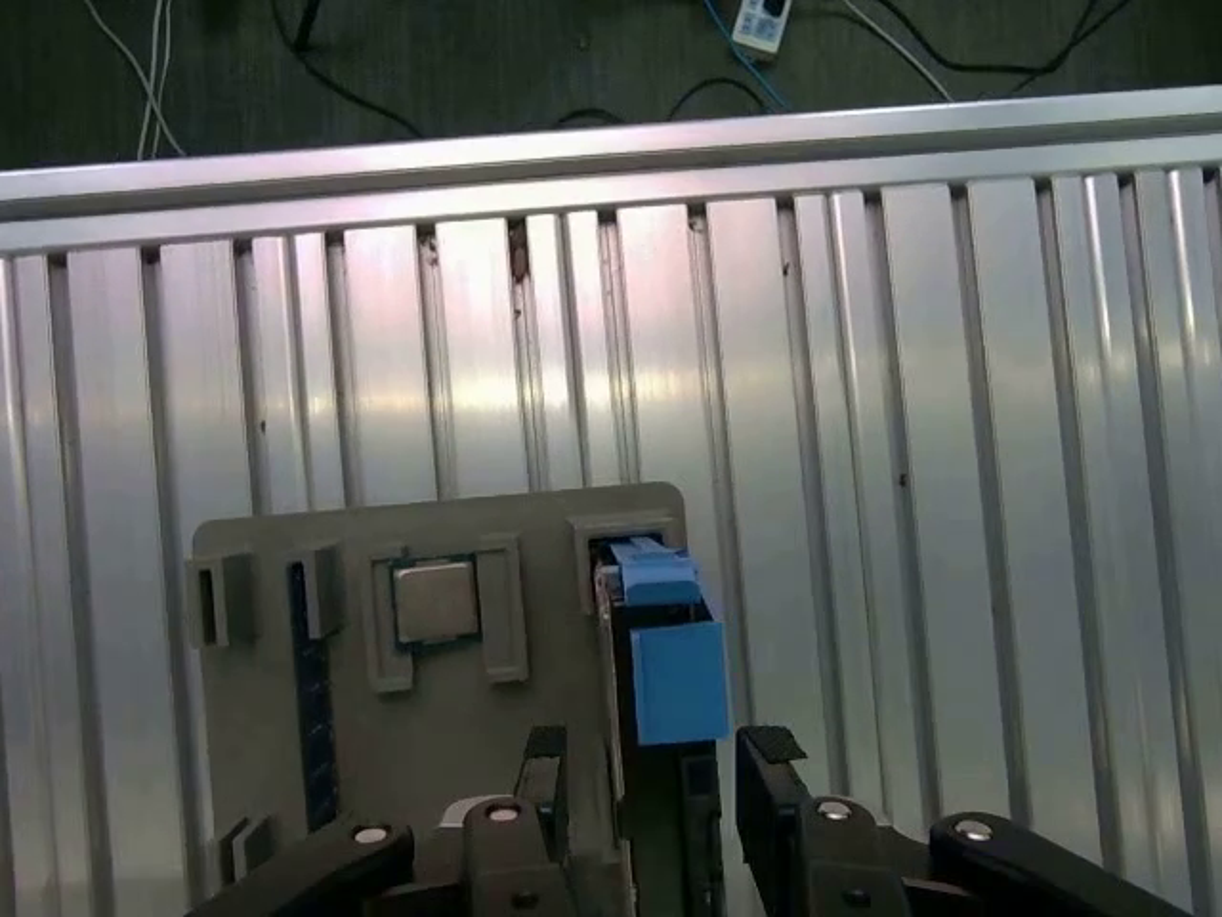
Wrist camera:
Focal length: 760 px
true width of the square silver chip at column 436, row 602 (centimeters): 3.2
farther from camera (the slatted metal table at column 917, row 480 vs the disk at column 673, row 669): slatted metal table
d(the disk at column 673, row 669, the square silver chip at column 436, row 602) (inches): 6.4
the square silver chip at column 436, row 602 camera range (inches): 12.2
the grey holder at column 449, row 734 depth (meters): 0.317
